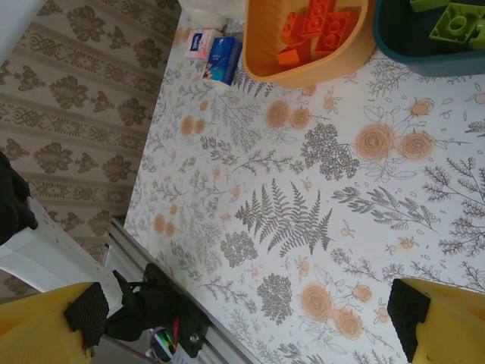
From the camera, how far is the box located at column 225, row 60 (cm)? roughly 47.6cm
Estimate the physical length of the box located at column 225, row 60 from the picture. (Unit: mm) roughly 73mm
